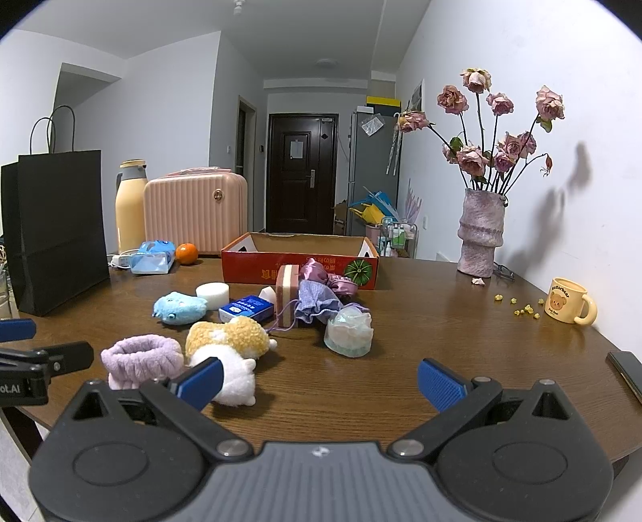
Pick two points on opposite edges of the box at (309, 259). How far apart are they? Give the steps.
Real span ≈ 32.3 cm
Opposite edges: (221, 256), (378, 263)
Span in pixels = √((378 - 221)² + (263 - 256)²) = 157 px
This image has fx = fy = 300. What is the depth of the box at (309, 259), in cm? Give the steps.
Distance = focal length × real span / span in pixels = 300 × 32.3 / 157 = 61.7 cm
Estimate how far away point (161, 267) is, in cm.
65.2
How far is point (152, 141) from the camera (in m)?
2.589
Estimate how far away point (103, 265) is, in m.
0.598
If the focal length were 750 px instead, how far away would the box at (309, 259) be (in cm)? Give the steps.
Distance = focal length × real span / span in pixels = 750 × 32.3 / 157 = 154.3 cm
